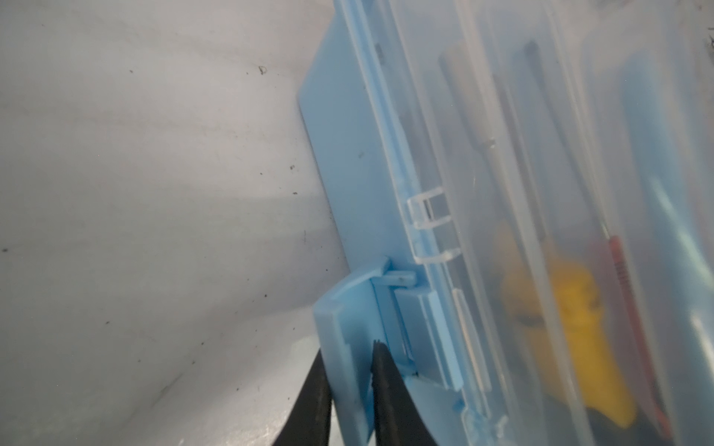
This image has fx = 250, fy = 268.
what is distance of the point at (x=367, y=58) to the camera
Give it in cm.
8.2 centimetres
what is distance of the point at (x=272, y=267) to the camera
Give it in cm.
12.7 centimetres
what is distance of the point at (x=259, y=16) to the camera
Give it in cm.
13.9 centimetres
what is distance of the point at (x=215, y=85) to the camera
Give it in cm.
12.3 centimetres
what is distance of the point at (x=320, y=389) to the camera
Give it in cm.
7.0 centimetres
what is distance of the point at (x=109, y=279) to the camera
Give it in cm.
9.6 centimetres
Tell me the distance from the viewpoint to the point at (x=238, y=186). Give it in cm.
12.3 centimetres
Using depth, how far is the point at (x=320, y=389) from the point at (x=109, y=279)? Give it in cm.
9.1 centimetres
